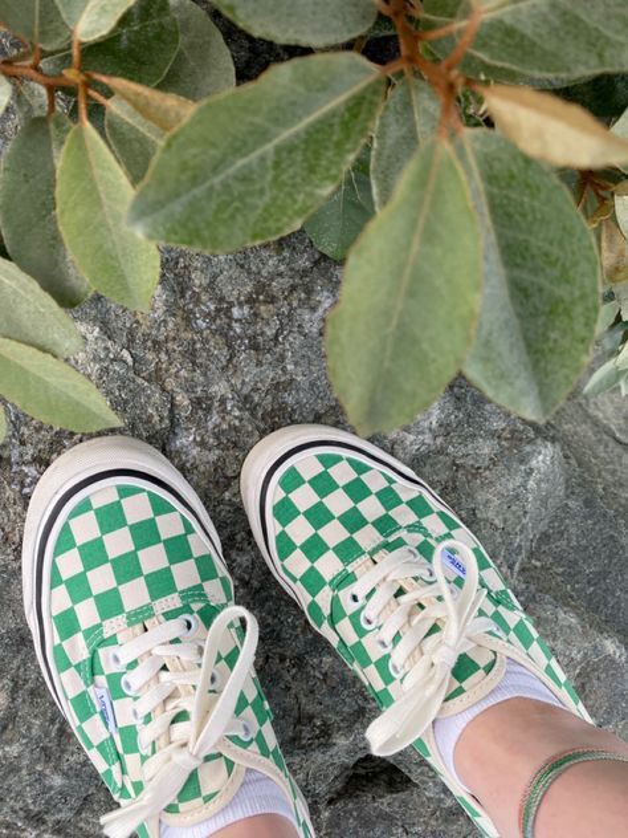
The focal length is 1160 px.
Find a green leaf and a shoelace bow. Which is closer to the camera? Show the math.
Green leaf: at (408, 297), depth: about 30.1 cm
Shoelace bow: at (196, 704), depth: about 49.6 cm
Compare the depths: 30.1 < 49.6
Closer to the camera: green leaf
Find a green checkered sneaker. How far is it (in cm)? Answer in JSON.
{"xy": [392, 585], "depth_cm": 54.7}
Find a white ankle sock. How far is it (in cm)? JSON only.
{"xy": [239, 808], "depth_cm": 51.1}
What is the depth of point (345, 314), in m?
0.299
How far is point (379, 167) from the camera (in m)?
0.337
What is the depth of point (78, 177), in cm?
33.9
